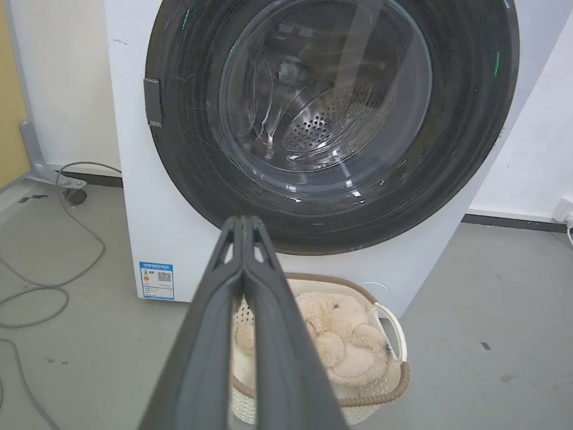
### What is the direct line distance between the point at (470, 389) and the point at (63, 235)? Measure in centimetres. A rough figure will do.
110 cm.

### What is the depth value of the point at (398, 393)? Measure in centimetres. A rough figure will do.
44 cm.

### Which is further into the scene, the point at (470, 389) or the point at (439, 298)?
The point at (439, 298).

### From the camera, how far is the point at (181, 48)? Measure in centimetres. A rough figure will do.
35 cm.

